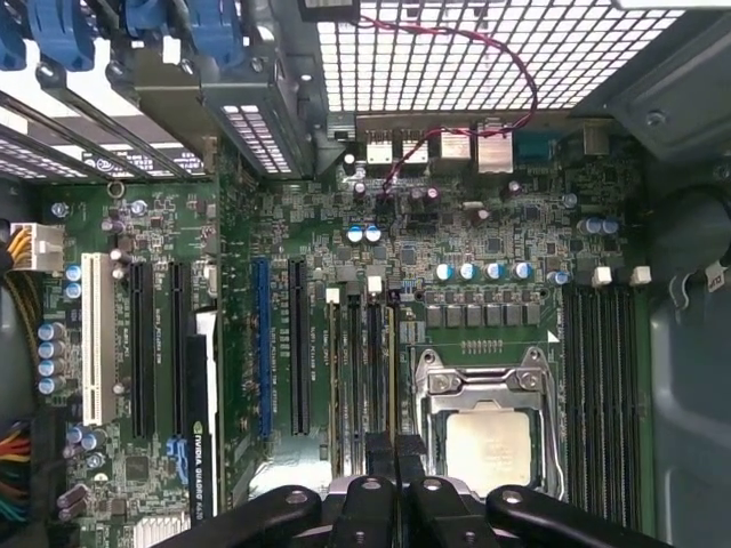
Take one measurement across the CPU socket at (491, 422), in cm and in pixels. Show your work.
Actual span ≈ 7.4 cm
Edges: (419, 424), (558, 422)
Apparent span = √((558 - 419)² + (424 - 422)²) = 139 px
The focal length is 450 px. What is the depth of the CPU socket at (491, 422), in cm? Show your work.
Depth = focal length × actual span / apparent span = 450 × 7.4 / 139 = 24.0 cm
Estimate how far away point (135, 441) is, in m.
0.235
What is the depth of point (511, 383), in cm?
23.5
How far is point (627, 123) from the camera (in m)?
0.193
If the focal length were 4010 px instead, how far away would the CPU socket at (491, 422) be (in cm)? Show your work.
Depth = focal length × actual span / apparent span = 4010 × 7.4 / 139 = 213.5 cm
